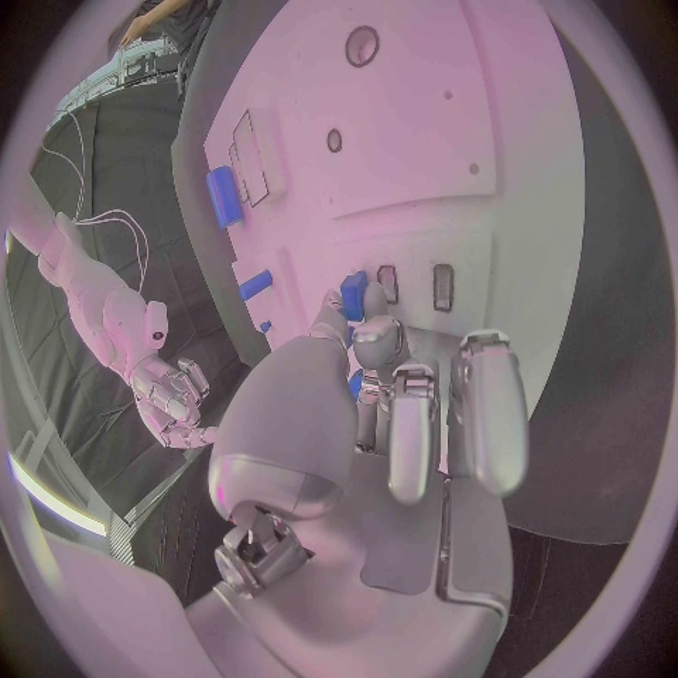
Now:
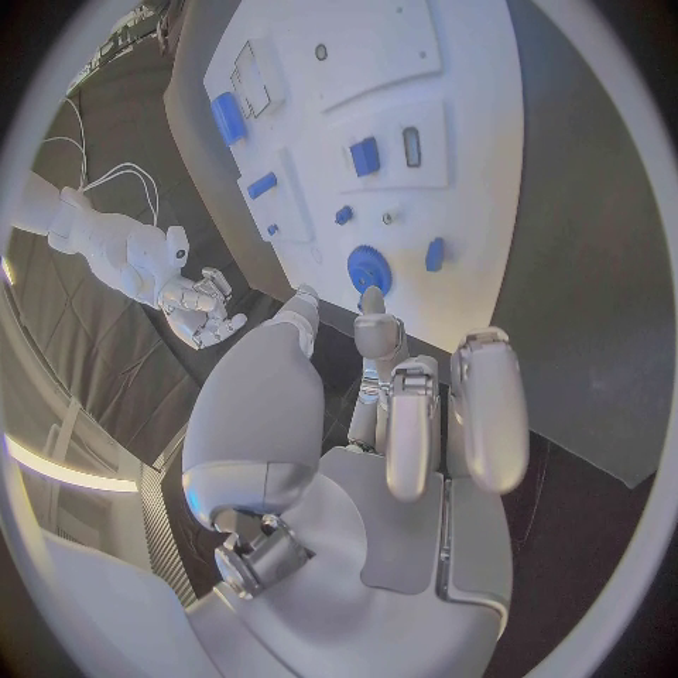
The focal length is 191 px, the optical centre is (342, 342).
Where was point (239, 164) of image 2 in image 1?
[235, 247]
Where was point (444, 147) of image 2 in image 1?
[483, 295]
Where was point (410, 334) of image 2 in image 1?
hidden
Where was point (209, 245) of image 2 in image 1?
[204, 306]
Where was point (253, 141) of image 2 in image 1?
[250, 229]
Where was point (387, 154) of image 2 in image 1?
[410, 290]
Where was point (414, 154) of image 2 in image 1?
[444, 297]
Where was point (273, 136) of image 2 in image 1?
[271, 230]
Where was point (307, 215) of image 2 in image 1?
[305, 325]
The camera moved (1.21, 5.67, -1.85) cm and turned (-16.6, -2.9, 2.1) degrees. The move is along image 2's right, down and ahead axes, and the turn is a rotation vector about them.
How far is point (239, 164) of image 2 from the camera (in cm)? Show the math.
Match in image 1: (235, 247)
Lens distortion: too large to triangulate
Depth by eye ≈ 24.3 cm
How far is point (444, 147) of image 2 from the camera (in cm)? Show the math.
Match in image 1: (483, 295)
Lens distortion: too large to triangulate
Depth by eye ≈ 9.1 cm
